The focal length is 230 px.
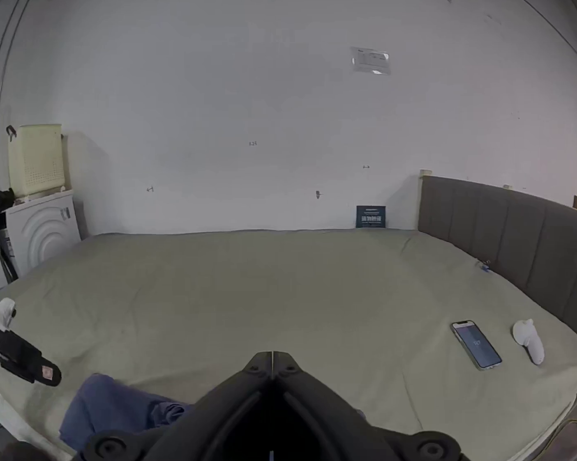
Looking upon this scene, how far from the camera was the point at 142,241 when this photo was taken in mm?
1070

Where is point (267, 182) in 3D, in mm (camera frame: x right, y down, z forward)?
(-112, -258, 1243)

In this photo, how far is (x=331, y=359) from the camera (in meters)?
0.372

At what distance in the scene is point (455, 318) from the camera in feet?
1.457

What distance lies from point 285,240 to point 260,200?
326mm

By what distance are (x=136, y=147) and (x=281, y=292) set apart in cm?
125.0

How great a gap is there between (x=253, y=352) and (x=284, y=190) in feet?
3.202

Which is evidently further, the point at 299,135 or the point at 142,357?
the point at 299,135

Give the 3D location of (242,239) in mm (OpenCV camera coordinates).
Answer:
(-213, 42, 1061)

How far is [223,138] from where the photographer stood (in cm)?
117.5

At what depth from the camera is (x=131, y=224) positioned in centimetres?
127.6

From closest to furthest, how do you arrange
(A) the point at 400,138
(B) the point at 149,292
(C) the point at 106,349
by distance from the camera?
(C) the point at 106,349, (B) the point at 149,292, (A) the point at 400,138

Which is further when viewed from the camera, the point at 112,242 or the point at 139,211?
the point at 139,211

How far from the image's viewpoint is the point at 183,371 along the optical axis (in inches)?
12.84

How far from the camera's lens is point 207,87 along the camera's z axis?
1.093 metres

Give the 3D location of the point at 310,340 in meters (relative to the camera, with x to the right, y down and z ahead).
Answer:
(0.046, 0.214, 0.422)

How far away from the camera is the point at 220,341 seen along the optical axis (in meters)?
0.411

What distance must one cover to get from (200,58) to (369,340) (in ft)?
4.942

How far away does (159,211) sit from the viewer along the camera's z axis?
1262 mm

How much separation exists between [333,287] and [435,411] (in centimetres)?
41.5

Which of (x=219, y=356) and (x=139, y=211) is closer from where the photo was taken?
(x=219, y=356)

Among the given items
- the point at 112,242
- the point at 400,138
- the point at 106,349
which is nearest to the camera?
the point at 106,349

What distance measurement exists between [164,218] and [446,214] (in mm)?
1510
